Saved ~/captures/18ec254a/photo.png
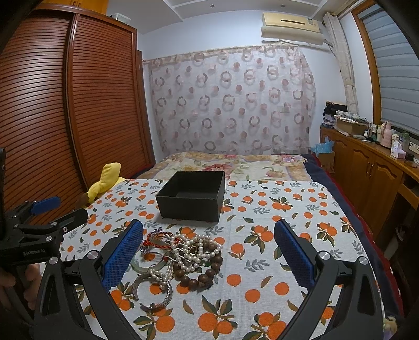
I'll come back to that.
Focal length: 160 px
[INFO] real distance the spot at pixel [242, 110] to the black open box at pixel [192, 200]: 1.97 metres.
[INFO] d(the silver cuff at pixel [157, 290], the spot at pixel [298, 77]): 2.38 metres.
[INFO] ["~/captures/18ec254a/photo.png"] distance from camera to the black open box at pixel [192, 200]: 0.30 metres.
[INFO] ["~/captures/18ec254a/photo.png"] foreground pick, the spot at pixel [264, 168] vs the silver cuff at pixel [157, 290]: The silver cuff at pixel [157, 290].
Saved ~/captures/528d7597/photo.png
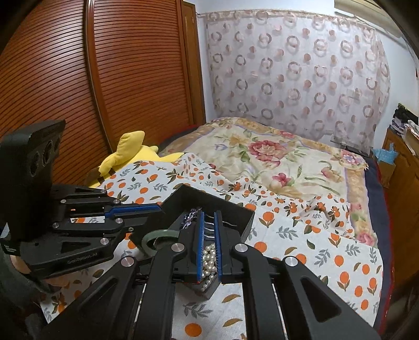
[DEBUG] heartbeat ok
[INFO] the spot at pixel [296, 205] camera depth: 0.57 metres.
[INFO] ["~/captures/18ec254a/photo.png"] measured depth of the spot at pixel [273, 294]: 0.16 metres.
